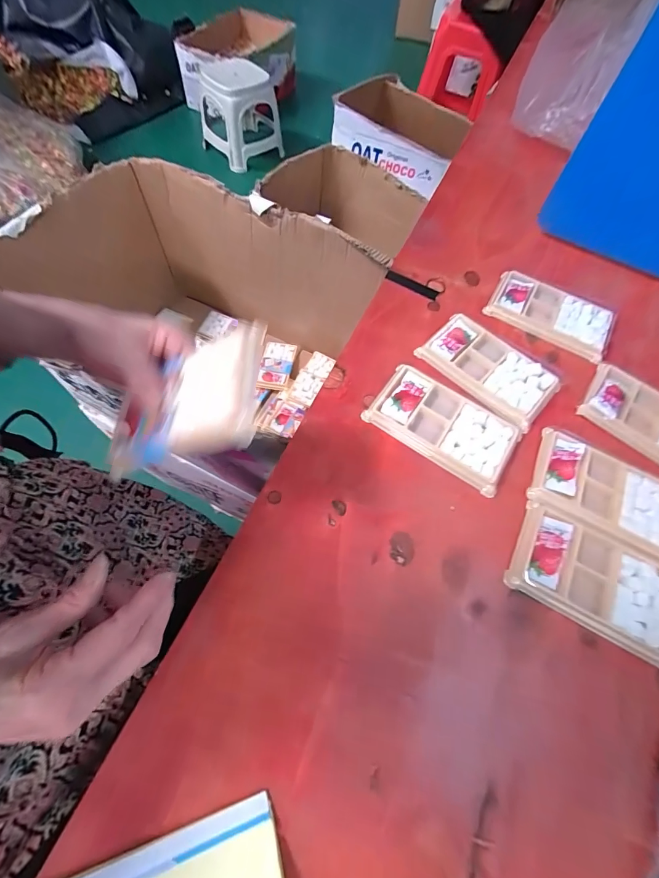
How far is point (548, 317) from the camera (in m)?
0.42
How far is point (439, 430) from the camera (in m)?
0.34
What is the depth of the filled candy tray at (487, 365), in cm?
38.2
